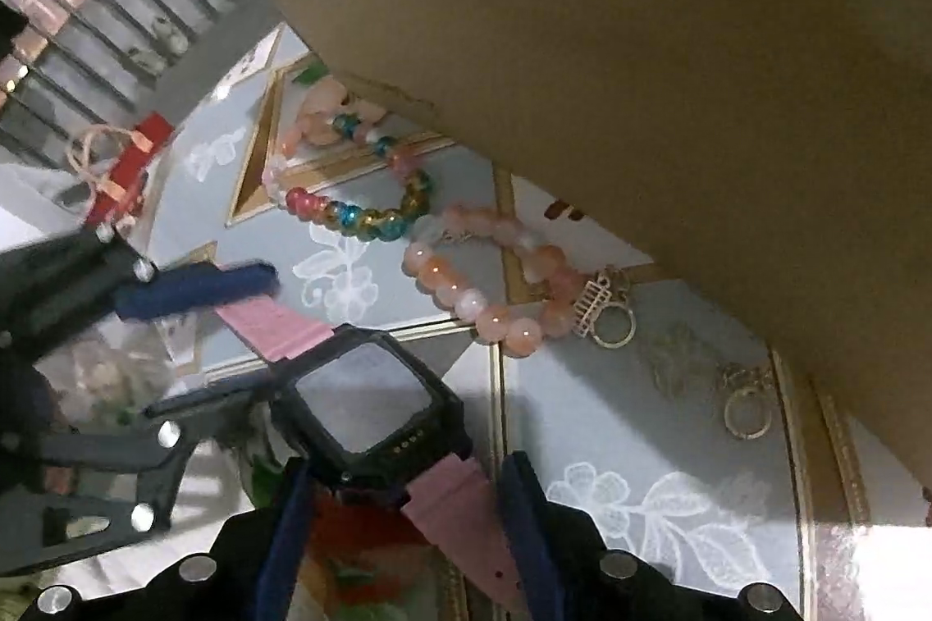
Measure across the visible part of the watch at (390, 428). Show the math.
True span ≈ 4.3 cm
Edges: (336, 493), (436, 375)
Span in the image = √((436 − 336)² + (493 − 375)²) = 155 px
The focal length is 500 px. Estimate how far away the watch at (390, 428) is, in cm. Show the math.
Depth = focal length × true span / span in the image = 500 × 4.3 / 155 = 13.9 cm
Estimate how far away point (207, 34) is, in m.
1.879
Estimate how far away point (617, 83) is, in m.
0.084
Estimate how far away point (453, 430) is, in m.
0.136
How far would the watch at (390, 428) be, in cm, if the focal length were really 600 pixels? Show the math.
Depth = focal length × true span / span in the image = 600 × 4.3 / 155 = 16.6 cm
